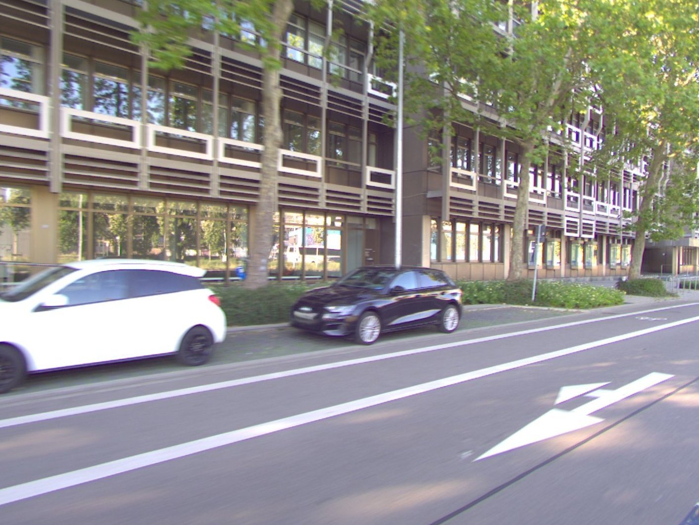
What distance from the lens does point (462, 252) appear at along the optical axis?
25229 millimetres

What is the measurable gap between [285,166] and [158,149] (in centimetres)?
504

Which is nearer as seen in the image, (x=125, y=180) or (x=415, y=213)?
(x=125, y=180)

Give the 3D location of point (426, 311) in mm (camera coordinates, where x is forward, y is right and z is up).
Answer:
(10388, 1599, -990)

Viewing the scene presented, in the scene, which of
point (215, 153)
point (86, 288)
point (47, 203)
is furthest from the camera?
point (215, 153)

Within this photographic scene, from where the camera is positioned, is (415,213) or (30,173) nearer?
(30,173)

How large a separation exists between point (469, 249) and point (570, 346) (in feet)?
53.8

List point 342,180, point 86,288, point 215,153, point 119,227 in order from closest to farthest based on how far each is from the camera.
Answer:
point 86,288
point 215,153
point 342,180
point 119,227

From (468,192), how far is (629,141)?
1328 centimetres

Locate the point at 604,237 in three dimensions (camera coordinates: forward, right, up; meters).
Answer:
(38.43, 19.17, 1.81)

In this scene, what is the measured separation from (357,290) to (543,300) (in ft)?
34.8

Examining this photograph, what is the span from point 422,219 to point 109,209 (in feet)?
43.4

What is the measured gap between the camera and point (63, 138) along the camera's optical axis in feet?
46.6

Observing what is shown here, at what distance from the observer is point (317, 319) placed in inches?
355

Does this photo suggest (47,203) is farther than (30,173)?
Yes

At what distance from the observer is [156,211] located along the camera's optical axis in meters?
19.3

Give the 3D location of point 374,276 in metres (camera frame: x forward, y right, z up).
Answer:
(11.42, 0.57, -0.31)

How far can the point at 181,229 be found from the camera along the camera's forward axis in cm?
3055

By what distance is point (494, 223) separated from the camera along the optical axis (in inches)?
1071

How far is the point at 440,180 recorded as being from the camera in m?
23.3

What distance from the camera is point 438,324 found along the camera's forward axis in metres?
11.1

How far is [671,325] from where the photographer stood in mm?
12722

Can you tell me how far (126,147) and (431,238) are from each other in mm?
16549
